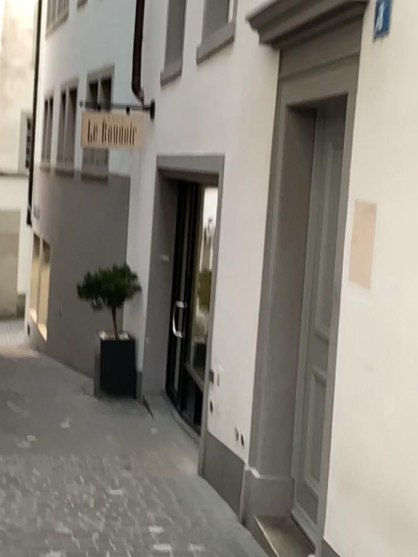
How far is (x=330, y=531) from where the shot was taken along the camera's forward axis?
13.7ft

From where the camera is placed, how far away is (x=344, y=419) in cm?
402

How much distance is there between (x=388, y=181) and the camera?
3569mm

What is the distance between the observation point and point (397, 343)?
342cm

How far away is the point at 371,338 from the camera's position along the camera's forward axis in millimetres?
3700

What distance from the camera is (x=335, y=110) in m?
4.43

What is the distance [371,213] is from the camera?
376 centimetres
